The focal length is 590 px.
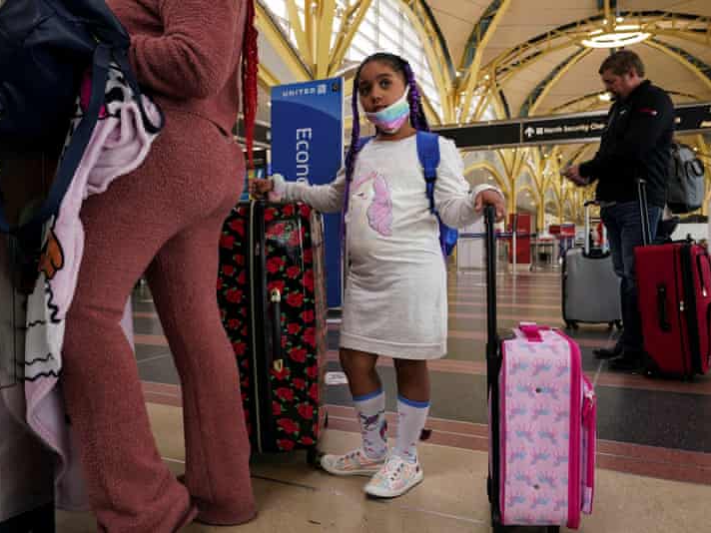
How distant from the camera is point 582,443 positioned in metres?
1.36

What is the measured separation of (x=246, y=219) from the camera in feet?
5.70

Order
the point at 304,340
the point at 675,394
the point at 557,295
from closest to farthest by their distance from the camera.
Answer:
the point at 304,340 → the point at 675,394 → the point at 557,295

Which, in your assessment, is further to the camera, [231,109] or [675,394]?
[675,394]

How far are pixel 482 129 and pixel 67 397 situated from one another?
12926 mm

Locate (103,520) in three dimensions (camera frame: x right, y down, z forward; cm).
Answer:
(-48, 49, 111)

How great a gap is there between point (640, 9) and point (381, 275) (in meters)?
23.3

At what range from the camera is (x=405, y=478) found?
1680 mm

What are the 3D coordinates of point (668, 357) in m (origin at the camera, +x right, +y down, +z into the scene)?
(1.63, 0.48, 3.17)

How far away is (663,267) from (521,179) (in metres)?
39.2

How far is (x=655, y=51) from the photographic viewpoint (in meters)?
26.0

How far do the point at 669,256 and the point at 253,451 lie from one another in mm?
2374

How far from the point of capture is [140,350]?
3.91 meters

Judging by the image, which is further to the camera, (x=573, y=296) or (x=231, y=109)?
(x=573, y=296)

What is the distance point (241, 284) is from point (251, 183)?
1.58 ft

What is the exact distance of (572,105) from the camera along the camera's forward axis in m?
31.5

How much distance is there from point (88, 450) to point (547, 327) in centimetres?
110

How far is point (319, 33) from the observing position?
908 cm

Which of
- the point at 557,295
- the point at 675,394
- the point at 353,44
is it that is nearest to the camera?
the point at 675,394

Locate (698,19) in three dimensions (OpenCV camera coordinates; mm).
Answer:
(12100, -8743, 21540)

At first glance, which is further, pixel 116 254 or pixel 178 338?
pixel 178 338

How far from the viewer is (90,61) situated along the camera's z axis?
1.01m

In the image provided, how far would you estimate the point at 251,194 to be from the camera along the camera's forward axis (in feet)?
6.59
